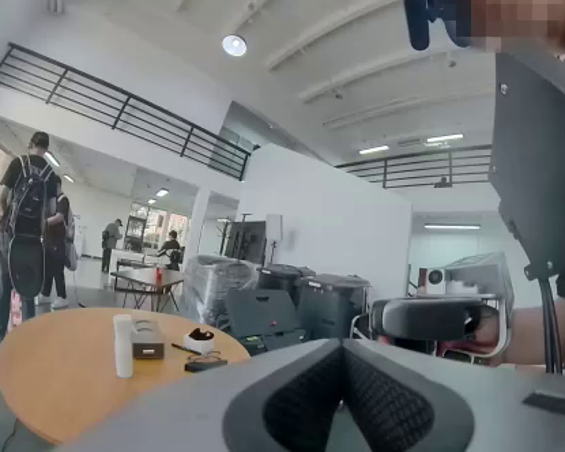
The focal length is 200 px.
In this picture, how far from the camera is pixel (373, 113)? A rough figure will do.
approximately 7.0 m
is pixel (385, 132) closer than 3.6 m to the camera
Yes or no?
no
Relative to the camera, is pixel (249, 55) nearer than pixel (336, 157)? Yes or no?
yes
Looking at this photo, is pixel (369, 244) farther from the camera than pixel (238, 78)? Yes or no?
no
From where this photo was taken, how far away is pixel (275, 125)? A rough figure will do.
approximately 7.8 m
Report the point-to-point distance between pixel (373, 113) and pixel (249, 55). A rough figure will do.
approximately 5.2 m
